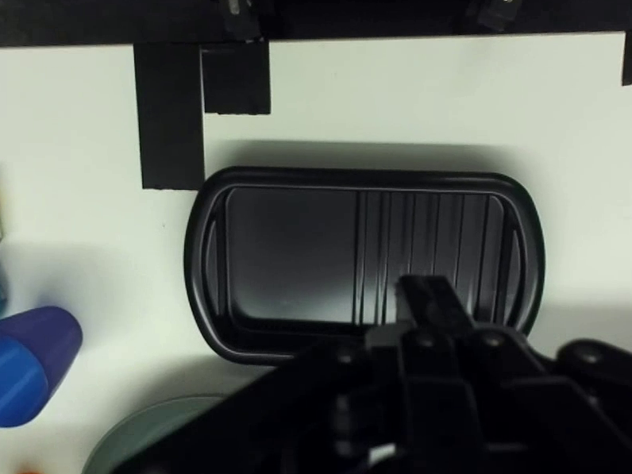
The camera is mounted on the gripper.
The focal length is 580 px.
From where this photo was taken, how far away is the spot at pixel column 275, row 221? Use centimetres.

Approximately 45.0cm

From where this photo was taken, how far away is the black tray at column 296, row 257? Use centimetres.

Approximately 45.6cm

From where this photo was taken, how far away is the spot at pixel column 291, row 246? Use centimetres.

Approximately 45.4cm

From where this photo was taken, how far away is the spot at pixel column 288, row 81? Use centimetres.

Approximately 42.5cm

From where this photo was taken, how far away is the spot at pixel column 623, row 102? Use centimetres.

Approximately 40.2cm

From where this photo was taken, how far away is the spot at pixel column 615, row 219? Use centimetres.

Approximately 42.2cm

